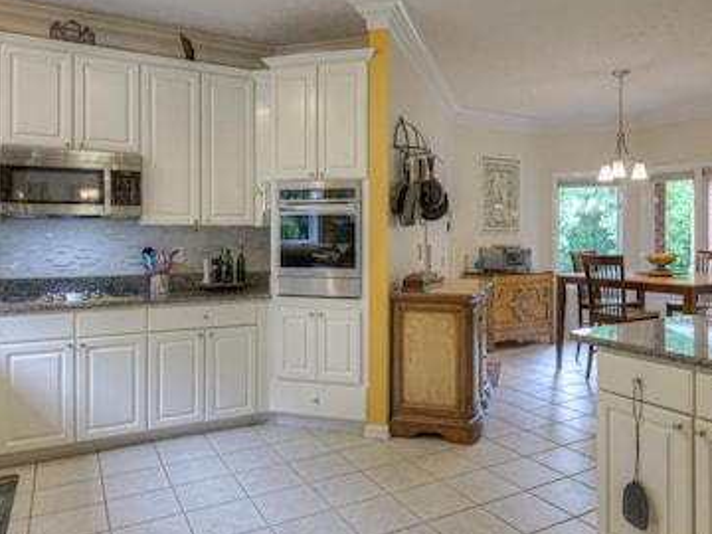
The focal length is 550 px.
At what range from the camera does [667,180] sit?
598 centimetres

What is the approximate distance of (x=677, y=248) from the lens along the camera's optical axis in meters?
5.91

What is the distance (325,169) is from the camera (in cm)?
348

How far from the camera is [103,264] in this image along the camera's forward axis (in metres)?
3.73

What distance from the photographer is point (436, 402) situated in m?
3.40

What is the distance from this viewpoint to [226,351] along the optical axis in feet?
11.7

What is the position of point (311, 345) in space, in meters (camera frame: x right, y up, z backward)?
(-0.28, -0.49, -3.56)

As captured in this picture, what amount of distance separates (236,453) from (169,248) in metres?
1.51

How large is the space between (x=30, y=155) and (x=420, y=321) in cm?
248

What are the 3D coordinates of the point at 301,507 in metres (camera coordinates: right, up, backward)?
(-0.25, -1.11, -2.62)

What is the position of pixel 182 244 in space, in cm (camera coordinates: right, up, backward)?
(-122, 17, -395)

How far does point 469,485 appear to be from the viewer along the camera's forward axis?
9.31ft

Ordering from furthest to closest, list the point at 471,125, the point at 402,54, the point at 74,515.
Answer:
the point at 471,125, the point at 402,54, the point at 74,515

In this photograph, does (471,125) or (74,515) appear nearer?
(74,515)

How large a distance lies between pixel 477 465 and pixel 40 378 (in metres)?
2.45

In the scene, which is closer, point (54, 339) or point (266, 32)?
point (54, 339)

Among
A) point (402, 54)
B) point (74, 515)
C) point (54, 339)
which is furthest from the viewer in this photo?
point (402, 54)

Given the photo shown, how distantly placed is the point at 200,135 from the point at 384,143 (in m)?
1.25

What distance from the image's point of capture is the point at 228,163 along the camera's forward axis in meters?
3.73

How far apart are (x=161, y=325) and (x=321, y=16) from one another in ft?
7.25

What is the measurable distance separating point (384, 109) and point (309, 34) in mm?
989

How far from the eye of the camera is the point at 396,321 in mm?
3449

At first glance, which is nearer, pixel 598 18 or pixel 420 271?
pixel 598 18
